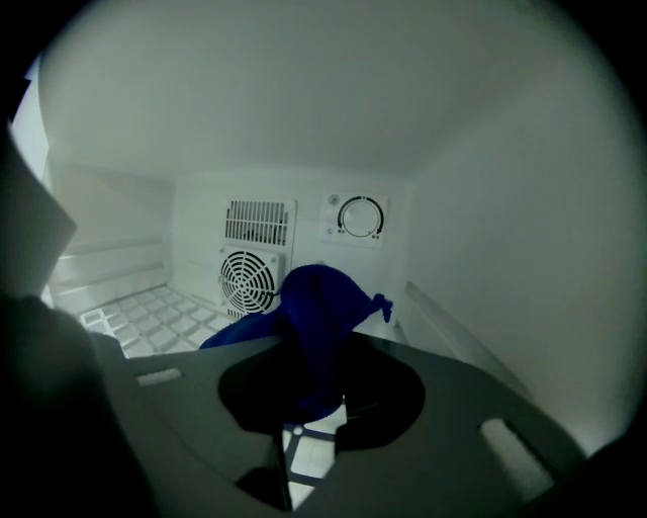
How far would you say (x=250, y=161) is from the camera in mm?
141

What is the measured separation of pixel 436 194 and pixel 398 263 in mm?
74

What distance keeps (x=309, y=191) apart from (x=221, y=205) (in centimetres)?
11.8

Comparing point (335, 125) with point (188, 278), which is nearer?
point (335, 125)

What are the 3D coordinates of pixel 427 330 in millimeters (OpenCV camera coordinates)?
(68, 50, 86)

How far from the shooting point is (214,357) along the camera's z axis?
0.151 feet

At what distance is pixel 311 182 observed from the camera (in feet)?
0.486

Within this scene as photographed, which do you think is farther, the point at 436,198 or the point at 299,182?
the point at 299,182

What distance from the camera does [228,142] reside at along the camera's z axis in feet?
0.327

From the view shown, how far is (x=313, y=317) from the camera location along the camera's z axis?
0.087m

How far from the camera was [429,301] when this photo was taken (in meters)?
0.091

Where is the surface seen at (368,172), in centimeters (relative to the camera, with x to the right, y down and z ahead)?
(4.1, -8.0, 13.4)

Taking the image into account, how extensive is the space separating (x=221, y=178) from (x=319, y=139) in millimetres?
145

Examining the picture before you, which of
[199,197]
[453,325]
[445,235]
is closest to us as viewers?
[453,325]

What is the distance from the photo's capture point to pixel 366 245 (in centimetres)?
15.2

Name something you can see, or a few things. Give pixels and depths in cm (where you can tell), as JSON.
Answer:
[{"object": "round fan grille", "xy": [248, 282], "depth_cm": 16.7}, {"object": "blue cloth", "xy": [319, 315], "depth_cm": 8.8}, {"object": "wire shelf", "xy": [152, 319]}]

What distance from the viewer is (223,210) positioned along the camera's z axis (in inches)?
6.68

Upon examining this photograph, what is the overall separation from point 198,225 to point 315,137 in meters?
0.199
